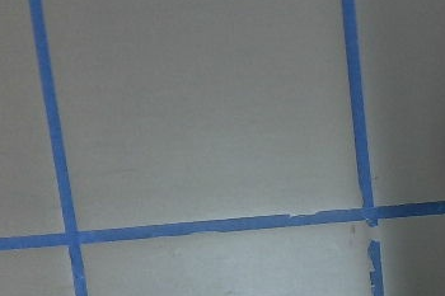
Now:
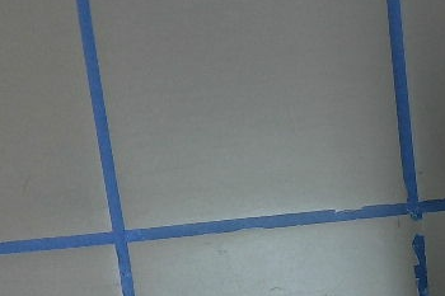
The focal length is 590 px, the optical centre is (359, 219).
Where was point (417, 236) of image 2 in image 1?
[373, 243]
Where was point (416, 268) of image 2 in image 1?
[371, 275]
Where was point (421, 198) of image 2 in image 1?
[377, 204]
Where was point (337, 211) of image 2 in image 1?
[292, 216]
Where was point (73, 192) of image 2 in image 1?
[25, 193]
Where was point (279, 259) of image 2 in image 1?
[233, 264]
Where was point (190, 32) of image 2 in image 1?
[144, 32]
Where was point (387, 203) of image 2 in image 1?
[342, 209]
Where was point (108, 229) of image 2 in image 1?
[61, 230]
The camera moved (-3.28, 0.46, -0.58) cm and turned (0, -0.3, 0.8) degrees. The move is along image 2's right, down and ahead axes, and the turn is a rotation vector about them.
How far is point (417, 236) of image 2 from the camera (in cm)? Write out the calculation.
In image 1: (373, 243)
Lens distortion: small
With the camera's turn undone = (373, 243) rotated by (0, 0.3, -0.8) degrees = (376, 243)
Disparity in x = 376 - 417 = -41 px
Pixels from centre = 376 - 359 = 17 px
Depth = (focal length * move right - pixels from centre * move ahead) / disparity = (590 * (-3.28) - 17 * (-0.58)) / (-41) = (-1935.2 - (-9.86)) / (-41) = -1925.34 / (-41) = 47.0 cm
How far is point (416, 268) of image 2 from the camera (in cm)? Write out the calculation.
In image 1: (371, 275)
Lens distortion: small
With the camera's turn undone = (371, 275) rotated by (0, 0.3, -0.8) degrees = (375, 275)
Disparity in x = 375 - 416 = -41 px
Pixels from centre = 375 - 359 = 16 px
Depth = (focal length * move right - pixels from centre * move ahead) / disparity = (590 * (-3.28) - 16 * (-0.58)) / (-41) = (-1935.2 - (-9.28)) / (-41) = -1925.92 / (-41) = 47.0 cm
